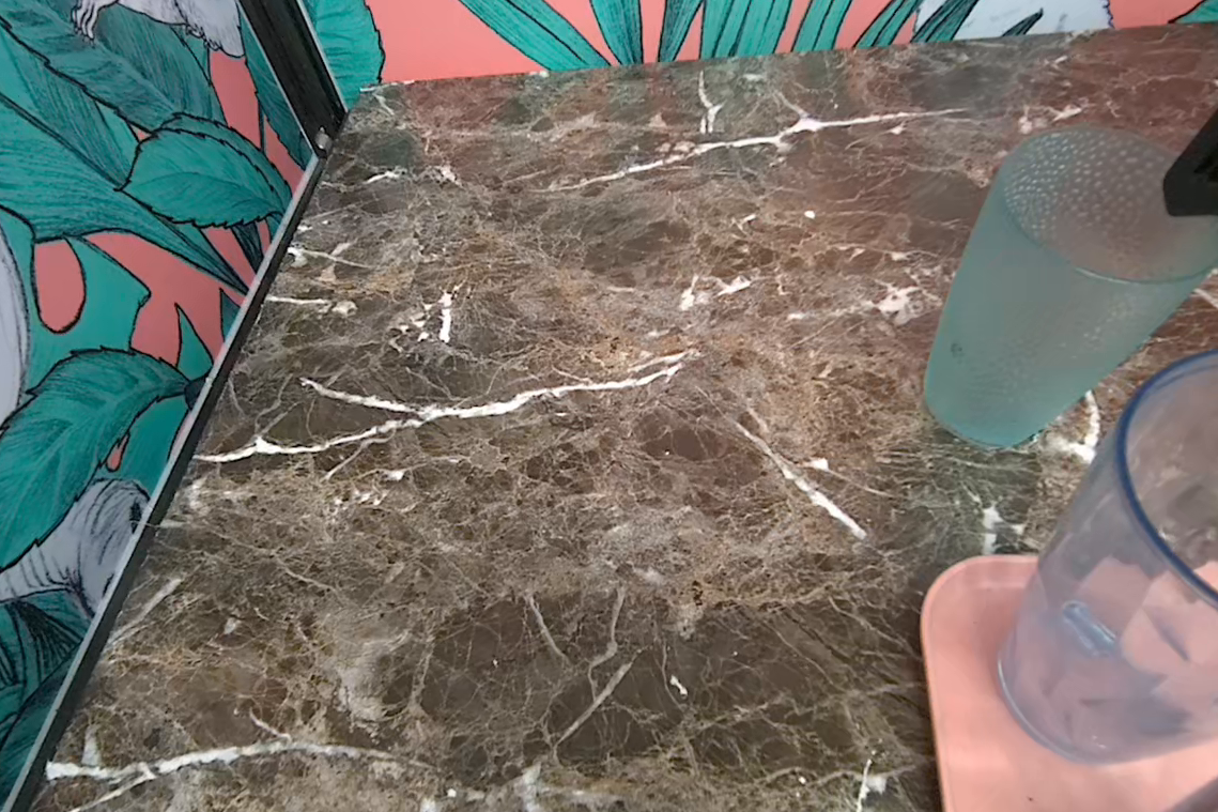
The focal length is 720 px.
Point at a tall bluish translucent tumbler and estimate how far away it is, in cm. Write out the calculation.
Location: (1078, 269)
Edges: (979, 215), (1127, 356)
Span in the image = sqrt((1127 - 979)^2 + (356 - 215)^2) = 204 px
Actual span ≈ 7.6 cm
Distance from the camera = focal length * actual span / span in the image = 720 * 7.6 / 204 = 26.8 cm
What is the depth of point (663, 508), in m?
0.358
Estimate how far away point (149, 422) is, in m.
0.465
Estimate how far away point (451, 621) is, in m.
0.343
